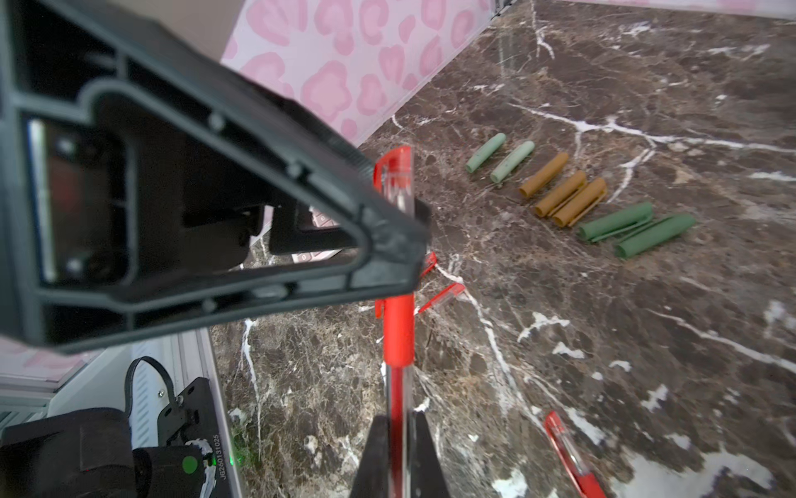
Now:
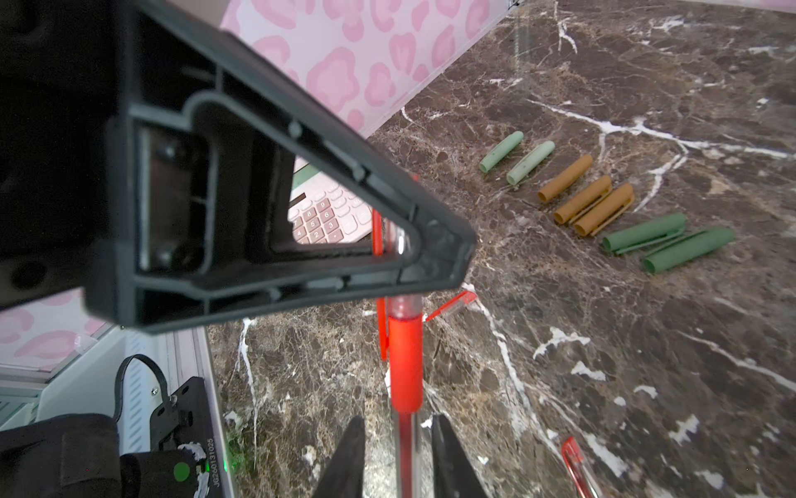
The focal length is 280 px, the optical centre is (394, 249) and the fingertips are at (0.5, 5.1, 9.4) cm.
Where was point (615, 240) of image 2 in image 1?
[590, 229]
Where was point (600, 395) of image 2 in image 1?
[580, 372]
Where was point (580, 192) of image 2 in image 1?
[558, 187]
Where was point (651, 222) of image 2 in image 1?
[623, 211]
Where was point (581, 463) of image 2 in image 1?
[563, 434]
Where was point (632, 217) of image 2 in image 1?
[606, 207]
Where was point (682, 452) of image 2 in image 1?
[653, 418]
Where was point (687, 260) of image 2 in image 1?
[655, 244]
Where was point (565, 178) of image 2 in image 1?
[544, 174]
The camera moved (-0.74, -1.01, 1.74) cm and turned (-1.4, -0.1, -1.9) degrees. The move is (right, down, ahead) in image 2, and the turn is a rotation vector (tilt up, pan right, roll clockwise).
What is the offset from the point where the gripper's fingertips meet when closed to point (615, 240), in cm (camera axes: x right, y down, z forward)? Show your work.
In image 1: (590, 229)
Lens distortion: small
Corrected for the turn = (590, 229) rotated by (1.4, 0.1, 1.9) degrees = (592, 229)
Disparity in x = 592 - 615 = -23 px
Pixels from centre = 592 - 394 = 198 px
Depth = (focal length * move right - pixels from centre * move ahead) / disparity = (280 * (-0.74) - 198 * 1.74) / (-23) = (-207.2 - 344.52) / (-23) = -551.72 / (-23) = 24.0 cm
Right of the camera = (x - centre x) * depth / focal length = (615 - 394) * 24.0 / 280 = 18.9 cm
Down from the camera = (y - centre y) * depth / focal length = (240 - 249) * 24.0 / 280 = -0.8 cm
From the fingertips = (right, down, depth) - fingertips = (18.9, -0.8, 24.0) - (0.5, 5.1, 9.4) = (18.4, -5.9, 14.6) cm
If I closed now, would that point be between the fingertips? no
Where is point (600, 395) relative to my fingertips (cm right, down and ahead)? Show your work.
In image 1: (580, 372)
Lens distortion: small
Corrected for the turn = (580, 372) rotated by (1.4, 0.1, 1.9) degrees = (575, 370)
Disparity in x = 575 - 600 = -25 px
Pixels from centre = 575 - 394 = 181 px
Depth = (focal length * move right - pixels from centre * move ahead) / disparity = (280 * (-0.74) - 181 * 1.74) / (-25) = (-207.2 - 314.94) / (-25) = -522.14 / (-25) = 20.9 cm
Right of the camera ~ 15.5 cm
Down from the camera ~ 10.2 cm
From the fingertips = (right, down, depth) - fingertips = (15.5, 10.2, 20.9) - (0.5, 5.1, 9.4) = (15.0, 5.1, 11.5) cm
If I closed now, would that point be between the fingertips? no
